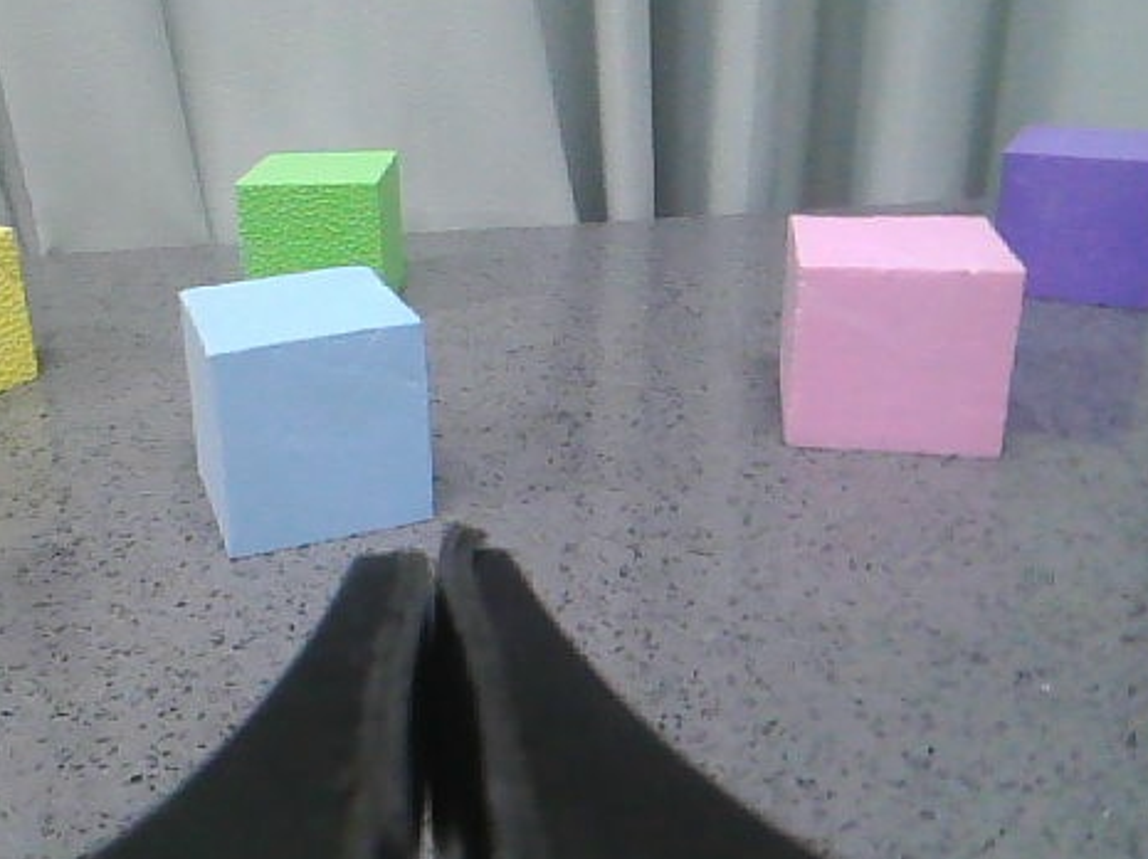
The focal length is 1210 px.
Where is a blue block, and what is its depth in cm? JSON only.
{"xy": [304, 361], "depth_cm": 32.1}
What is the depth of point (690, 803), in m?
0.074
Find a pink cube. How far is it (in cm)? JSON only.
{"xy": [902, 304], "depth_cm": 35.9}
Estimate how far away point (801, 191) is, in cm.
69.5
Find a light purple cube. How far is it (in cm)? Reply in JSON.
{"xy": [1087, 193], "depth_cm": 47.9}
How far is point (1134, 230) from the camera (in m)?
0.474
